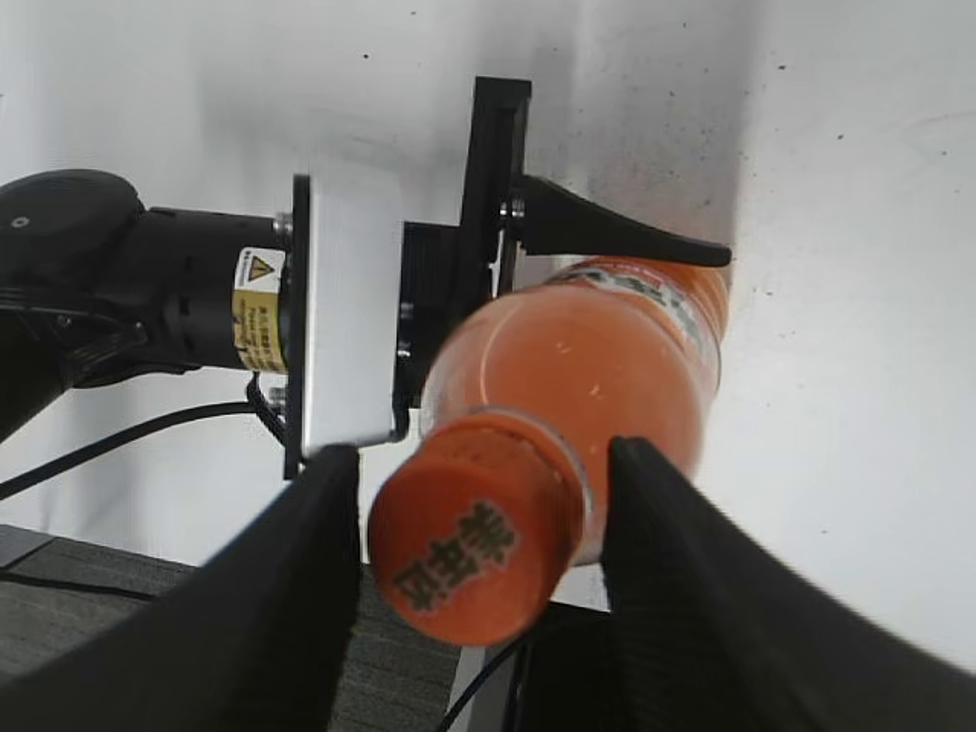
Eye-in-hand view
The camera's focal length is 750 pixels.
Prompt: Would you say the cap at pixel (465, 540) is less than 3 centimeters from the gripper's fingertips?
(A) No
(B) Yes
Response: B

